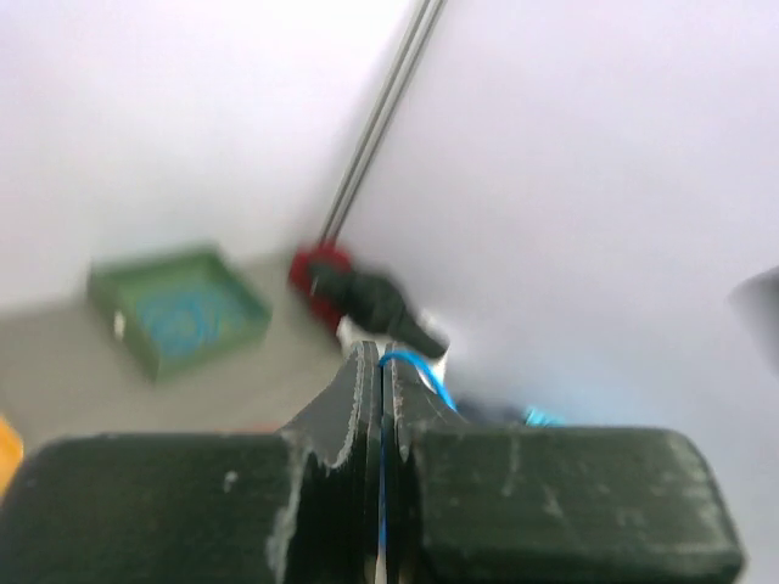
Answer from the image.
Can the hand, opened 0.3m, get around the green tray? Write 1 for yes and 0 for no. Answer: 1
the depth at the yellow bin? Use m. Answer in a sentence. Answer: Looking through the camera, the yellow bin is about 0.475m away.
